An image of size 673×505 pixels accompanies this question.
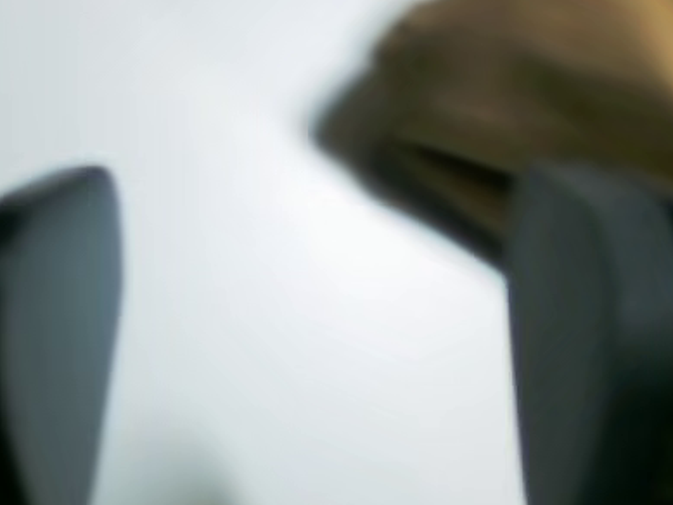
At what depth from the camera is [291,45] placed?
0.654ft

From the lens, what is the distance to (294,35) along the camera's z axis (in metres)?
0.20

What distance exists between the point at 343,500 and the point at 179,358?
41 mm

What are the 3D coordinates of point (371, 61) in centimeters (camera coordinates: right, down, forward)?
(0.7, -4.1, 20.2)

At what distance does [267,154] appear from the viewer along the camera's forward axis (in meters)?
0.19

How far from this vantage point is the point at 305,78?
0.649ft

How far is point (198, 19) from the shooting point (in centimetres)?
19.6

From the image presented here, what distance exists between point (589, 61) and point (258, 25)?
0.07 m

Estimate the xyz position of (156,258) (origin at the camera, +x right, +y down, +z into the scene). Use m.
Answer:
(-0.035, 0.001, 0.180)

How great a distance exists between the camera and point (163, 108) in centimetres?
18.9

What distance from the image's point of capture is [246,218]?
18.6cm

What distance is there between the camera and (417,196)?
196 millimetres

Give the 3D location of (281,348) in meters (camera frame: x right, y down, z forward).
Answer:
(-0.011, 0.019, 0.181)

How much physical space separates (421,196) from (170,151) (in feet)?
0.17

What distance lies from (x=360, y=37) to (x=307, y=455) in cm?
8.9

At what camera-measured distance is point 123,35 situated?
192 mm
